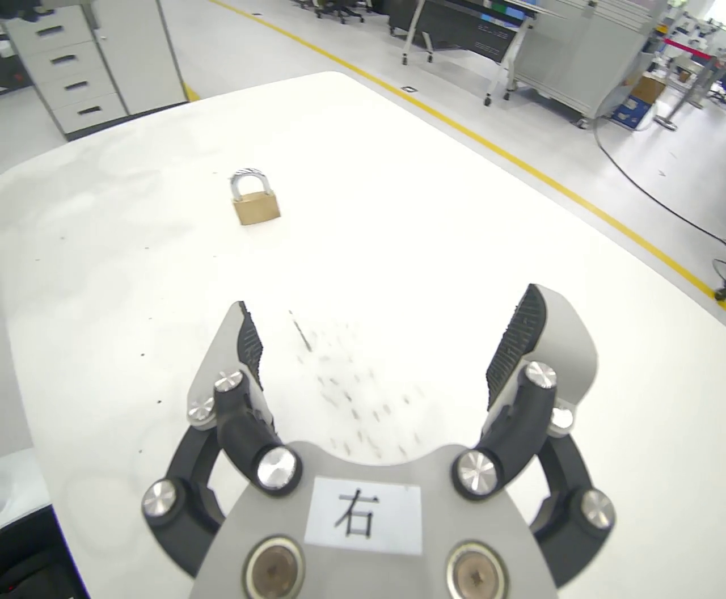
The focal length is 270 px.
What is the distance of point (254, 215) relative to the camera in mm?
303

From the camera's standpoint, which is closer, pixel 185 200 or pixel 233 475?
pixel 233 475

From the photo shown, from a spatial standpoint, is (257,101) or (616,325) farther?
(257,101)

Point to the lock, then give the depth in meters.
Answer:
(256, 199), 0.293 meters

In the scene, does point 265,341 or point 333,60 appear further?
point 333,60

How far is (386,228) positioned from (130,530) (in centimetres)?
33.2

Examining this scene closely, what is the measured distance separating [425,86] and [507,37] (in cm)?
72.1

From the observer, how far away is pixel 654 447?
20.6 centimetres

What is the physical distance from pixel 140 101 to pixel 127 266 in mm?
1810

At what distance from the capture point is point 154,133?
39.9 centimetres

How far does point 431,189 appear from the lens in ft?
1.213

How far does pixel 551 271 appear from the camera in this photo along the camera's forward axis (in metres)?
0.307

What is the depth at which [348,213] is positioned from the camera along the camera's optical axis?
1.085 ft

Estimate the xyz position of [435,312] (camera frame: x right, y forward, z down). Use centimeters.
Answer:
(6.9, 26.2, 2.8)

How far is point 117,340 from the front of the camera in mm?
224

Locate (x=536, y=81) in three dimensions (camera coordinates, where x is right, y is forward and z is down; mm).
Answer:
(1587, 2397, -1848)

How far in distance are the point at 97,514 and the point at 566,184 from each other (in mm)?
2313

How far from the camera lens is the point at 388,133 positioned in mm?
439
